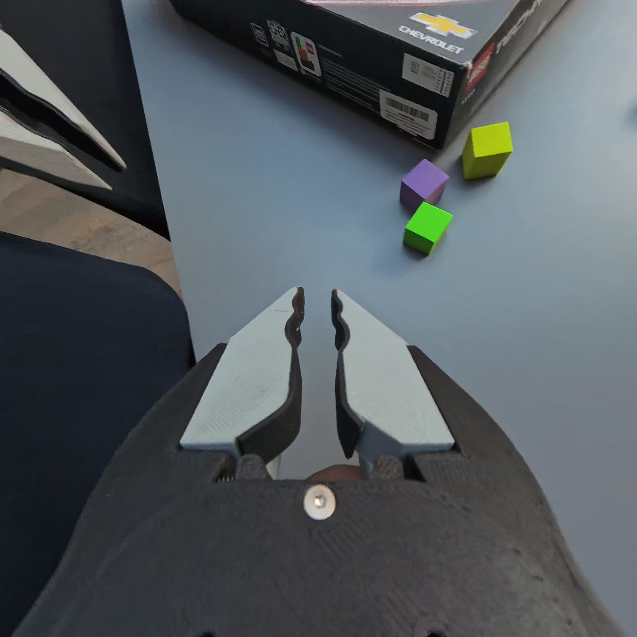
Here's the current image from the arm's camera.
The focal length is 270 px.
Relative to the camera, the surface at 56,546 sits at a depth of 12.6 centimetres.
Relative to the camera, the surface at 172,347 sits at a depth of 24.0 centimetres.
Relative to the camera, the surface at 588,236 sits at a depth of 20.0 centimetres.
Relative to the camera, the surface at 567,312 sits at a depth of 19.6 centimetres.
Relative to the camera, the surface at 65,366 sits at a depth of 16.1 centimetres.
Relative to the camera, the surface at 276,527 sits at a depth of 4.6 centimetres.
